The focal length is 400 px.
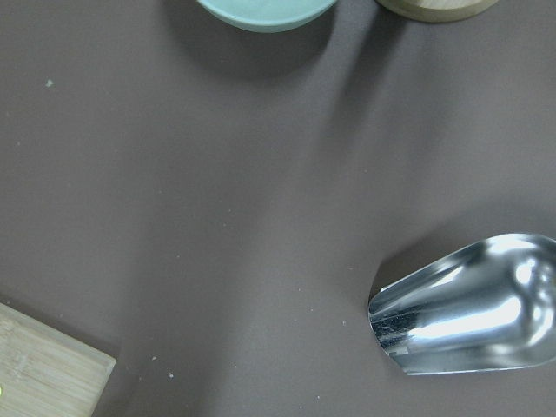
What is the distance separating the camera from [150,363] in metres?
0.319

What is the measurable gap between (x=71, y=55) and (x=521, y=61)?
34.5 centimetres

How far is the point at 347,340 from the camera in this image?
316 millimetres

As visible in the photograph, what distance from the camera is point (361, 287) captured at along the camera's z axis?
1.031ft

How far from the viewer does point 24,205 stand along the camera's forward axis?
1.032 ft

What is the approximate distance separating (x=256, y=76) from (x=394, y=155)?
122 millimetres

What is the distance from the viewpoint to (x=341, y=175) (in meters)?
0.311

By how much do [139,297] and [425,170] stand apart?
0.801 ft

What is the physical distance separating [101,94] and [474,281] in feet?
1.039

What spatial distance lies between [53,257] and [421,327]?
29.1 cm

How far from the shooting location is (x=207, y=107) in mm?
310

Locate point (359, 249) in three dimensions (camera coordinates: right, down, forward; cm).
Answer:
(6.2, 3.3, 31.3)

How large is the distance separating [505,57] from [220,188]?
24.0 cm

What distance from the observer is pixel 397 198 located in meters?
0.311

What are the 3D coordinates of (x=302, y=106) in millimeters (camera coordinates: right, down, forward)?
(18, -78, 309)

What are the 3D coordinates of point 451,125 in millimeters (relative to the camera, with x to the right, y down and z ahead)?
(132, -63, 308)

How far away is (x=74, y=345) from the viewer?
0.309m

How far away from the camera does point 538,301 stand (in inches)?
11.52
